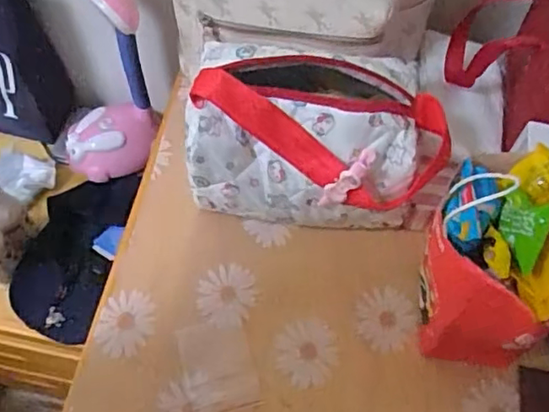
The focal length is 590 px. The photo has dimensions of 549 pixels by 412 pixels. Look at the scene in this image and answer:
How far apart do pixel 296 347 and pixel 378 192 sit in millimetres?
150

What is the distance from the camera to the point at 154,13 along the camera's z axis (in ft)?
2.638

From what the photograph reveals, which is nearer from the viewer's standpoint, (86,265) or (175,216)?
(175,216)

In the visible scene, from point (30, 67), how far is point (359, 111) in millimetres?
558

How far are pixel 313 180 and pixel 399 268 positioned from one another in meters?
0.120

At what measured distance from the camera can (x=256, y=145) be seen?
50.0 cm

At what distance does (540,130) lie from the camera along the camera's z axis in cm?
48.8

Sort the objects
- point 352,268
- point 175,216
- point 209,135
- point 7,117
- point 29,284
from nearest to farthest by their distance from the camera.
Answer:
point 209,135
point 352,268
point 175,216
point 29,284
point 7,117

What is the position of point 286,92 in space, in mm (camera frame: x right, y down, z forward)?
(10, -93, 485)

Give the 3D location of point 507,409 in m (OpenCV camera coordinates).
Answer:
(0.191, 0.167, 0.485)

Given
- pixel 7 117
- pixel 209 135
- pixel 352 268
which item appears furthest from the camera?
pixel 7 117

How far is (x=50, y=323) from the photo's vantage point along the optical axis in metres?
0.768

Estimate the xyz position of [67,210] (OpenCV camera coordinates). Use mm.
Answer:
(-293, 6, 848)

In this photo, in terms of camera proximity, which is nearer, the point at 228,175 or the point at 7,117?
the point at 228,175

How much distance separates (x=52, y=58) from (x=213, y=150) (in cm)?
43.7

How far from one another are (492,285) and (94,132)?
608 millimetres

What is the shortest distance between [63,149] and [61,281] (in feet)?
0.633

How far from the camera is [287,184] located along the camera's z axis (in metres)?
0.512

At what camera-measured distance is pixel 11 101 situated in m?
0.882

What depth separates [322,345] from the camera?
0.516 meters

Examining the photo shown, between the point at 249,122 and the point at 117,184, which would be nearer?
the point at 249,122

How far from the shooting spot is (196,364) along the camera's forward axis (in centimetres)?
50.6

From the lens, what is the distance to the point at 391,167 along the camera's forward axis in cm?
48.2
